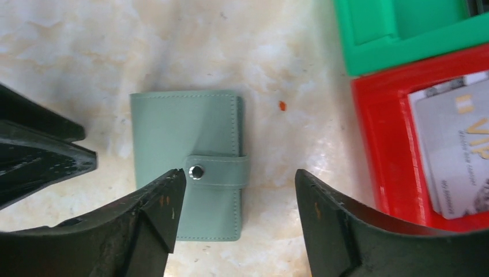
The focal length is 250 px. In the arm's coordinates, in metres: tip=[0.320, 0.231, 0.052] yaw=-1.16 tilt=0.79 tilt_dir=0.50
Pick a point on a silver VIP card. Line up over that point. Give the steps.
Silver VIP card: pixel (452, 112)
Going straight down, the gripper lands at: (240, 168)
Offset right in the picture: about 0.135 m
Offset up in the picture: about 0.038 m
Picture right, in the arm's axes = (cos(yaw), sin(yaw)) = (cos(-1.16), sin(-1.16)) = (0.399, -0.917)
Picture up, in the arm's axes = (-sin(yaw), cos(yaw)) = (0.917, 0.399)
Move = offset right * picture right + offset up * picture up = 0.135 * (0.399, -0.917) + 0.038 * (0.917, 0.399) = (0.089, -0.109) m
New position = tip + move = (0.320, 0.231) + (0.089, -0.109) = (0.409, 0.122) m
Distance to move = sqrt(0.089^2 + (-0.109)^2) = 0.141 m
Lined up to begin with (within 0.02 m)? 0.141 >= 0.02, so no
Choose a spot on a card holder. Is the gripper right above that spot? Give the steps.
Card holder: pixel (187, 122)
Going straight down, the gripper lands at: (240, 168)
Offset right in the picture: about -0.037 m
Offset up in the picture: about 0.031 m
Picture right, in the arm's axes = (cos(yaw), sin(yaw)) = (cos(-1.16), sin(-1.16)) = (0.399, -0.917)
Picture up, in the arm's axes = (-sin(yaw), cos(yaw)) = (0.917, 0.399)
Move = offset right * picture right + offset up * picture up = -0.037 * (0.399, -0.917) + 0.031 * (0.917, 0.399) = (0.014, 0.046) m
New position = tip + move = (0.320, 0.231) + (0.014, 0.046) = (0.334, 0.277) m
Distance to move = sqrt(0.014^2 + 0.046^2) = 0.048 m
Lined up (within 0.02 m)? 0.048 >= 0.02, so no
